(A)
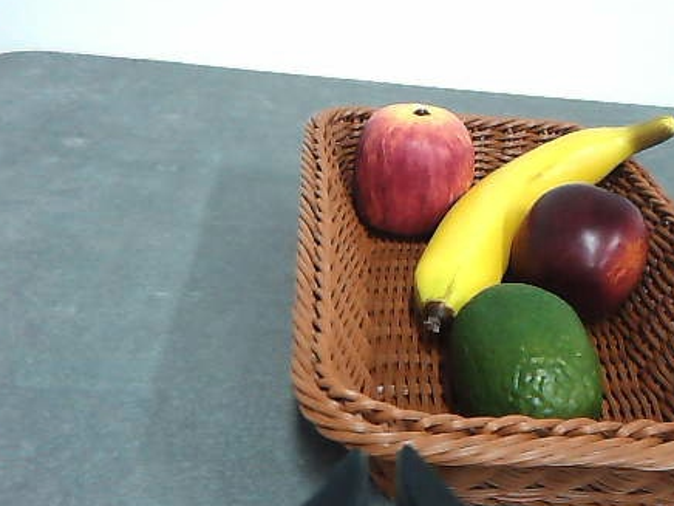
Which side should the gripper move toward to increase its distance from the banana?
left

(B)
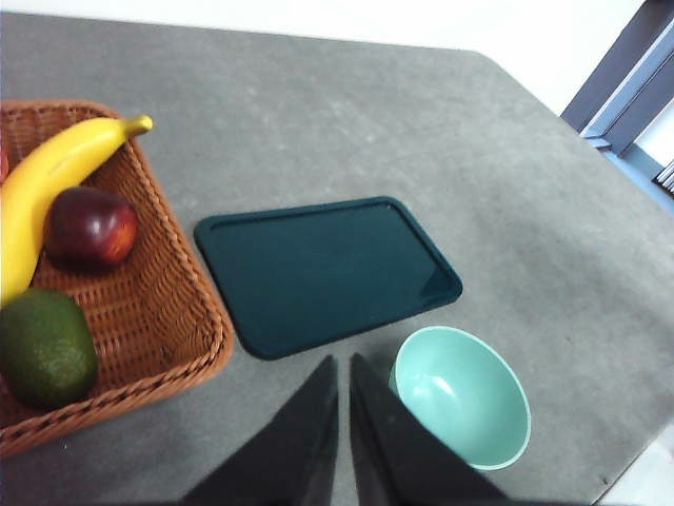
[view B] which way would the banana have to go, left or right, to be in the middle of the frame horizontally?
right

